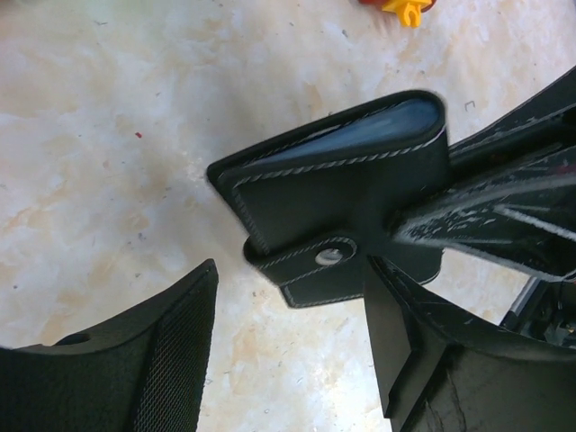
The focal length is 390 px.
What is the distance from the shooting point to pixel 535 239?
15.6cm

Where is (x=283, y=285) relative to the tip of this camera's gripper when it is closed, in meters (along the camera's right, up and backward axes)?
(-0.005, -0.010, -0.016)

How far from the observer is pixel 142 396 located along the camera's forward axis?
73mm

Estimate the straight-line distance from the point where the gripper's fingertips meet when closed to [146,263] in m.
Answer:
0.09

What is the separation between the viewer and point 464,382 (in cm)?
6.3

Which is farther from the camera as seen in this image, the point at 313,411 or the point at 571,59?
the point at 571,59

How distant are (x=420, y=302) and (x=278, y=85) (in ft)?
0.59

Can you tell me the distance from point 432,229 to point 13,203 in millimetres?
175

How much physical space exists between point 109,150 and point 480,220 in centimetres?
16.9

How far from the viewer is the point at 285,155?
11.1cm

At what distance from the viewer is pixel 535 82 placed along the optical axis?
1.359ft

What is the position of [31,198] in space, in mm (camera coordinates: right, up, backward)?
(-114, 8, -174)

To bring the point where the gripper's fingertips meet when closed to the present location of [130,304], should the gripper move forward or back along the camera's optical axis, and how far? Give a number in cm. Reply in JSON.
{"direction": "forward", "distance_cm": 4.7}

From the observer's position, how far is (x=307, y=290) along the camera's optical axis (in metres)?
0.17

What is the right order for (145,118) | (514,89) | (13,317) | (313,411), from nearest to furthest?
(13,317)
(145,118)
(313,411)
(514,89)

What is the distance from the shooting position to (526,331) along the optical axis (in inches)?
14.94

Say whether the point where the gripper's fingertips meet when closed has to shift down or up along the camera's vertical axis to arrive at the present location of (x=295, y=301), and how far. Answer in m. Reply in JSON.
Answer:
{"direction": "down", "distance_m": 0.020}

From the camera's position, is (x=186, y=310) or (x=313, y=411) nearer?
(x=186, y=310)

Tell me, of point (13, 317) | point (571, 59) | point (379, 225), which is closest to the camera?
point (379, 225)

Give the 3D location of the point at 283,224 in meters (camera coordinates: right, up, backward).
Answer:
(-0.002, -0.003, -0.131)

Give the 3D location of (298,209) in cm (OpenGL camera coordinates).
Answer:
(0.3, 0.2, -12.5)

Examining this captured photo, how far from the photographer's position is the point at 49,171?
0.18 meters

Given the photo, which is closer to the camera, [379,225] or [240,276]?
[379,225]

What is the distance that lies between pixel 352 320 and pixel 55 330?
18.0cm

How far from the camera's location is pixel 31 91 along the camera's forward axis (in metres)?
0.17

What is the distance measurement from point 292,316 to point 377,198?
0.14 m

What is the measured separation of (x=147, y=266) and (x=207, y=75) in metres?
0.11
